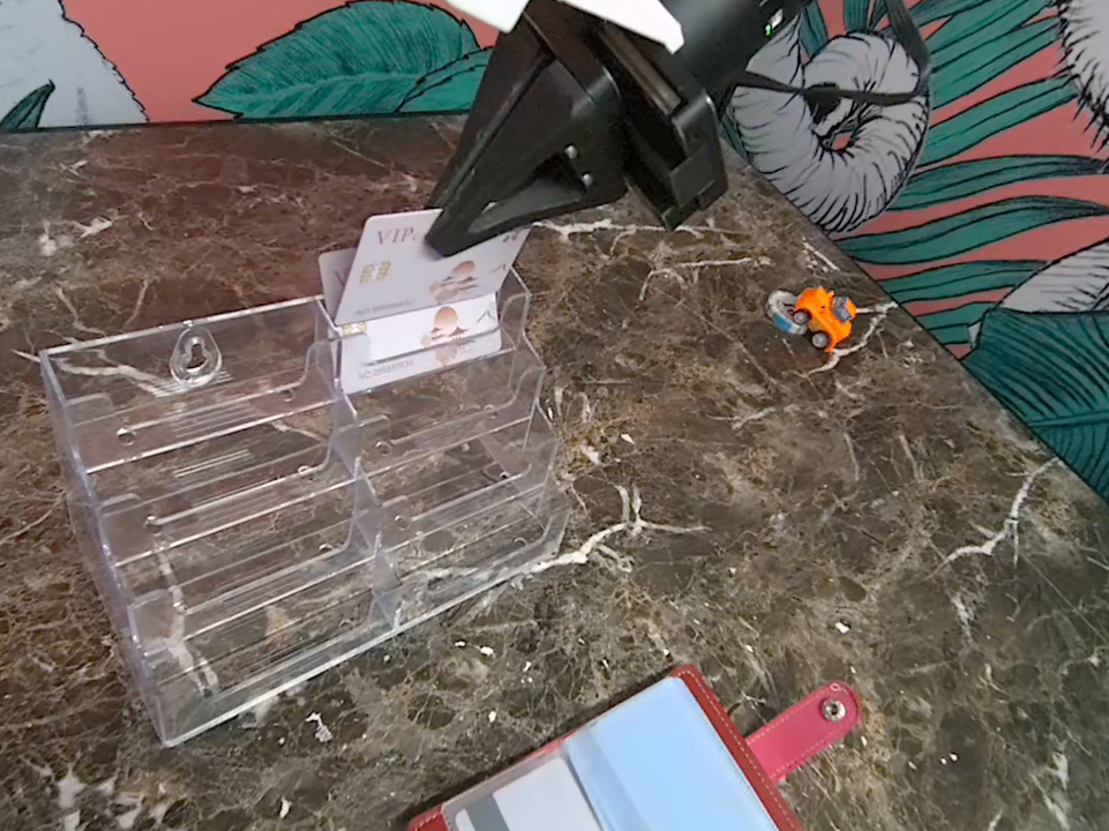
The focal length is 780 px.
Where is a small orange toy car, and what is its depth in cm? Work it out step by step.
Pixel: (818, 313)
Edges: (774, 293), (850, 331)
Apparent span = √((850 - 774)² + (331 - 293)²) = 85 px
True span ≈ 6.5 cm
Distance from the camera = focal length · true span / apparent span = 780 · 6.5 / 85 = 59.6 cm
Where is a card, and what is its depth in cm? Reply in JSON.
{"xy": [395, 279], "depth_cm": 31.5}
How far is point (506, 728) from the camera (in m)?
0.338
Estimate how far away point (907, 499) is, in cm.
52.6
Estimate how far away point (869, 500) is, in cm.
51.4
